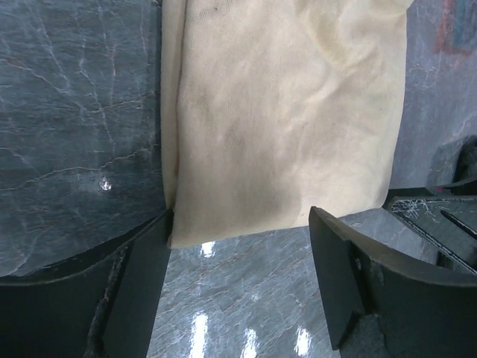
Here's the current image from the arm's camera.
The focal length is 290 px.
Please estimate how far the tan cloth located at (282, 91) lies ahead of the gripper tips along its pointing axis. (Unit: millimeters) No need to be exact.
60 mm
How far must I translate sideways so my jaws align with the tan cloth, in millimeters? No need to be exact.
right 24 mm
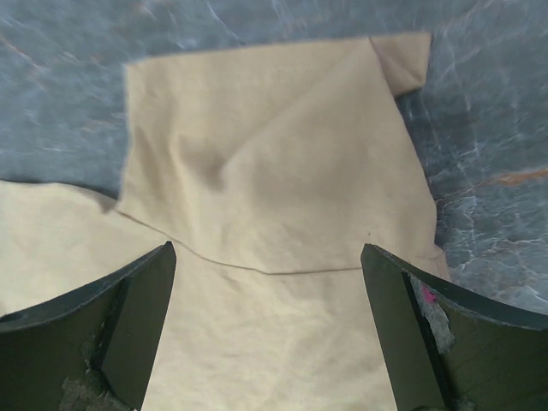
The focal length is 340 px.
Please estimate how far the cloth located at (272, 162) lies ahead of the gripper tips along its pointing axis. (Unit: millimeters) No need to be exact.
72 mm
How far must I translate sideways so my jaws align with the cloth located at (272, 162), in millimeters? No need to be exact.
right 3 mm
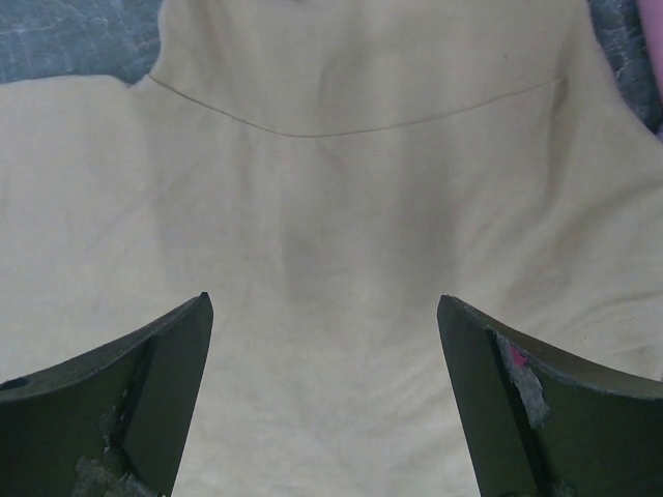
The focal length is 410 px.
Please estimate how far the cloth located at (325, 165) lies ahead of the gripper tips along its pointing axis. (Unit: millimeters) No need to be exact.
82 mm
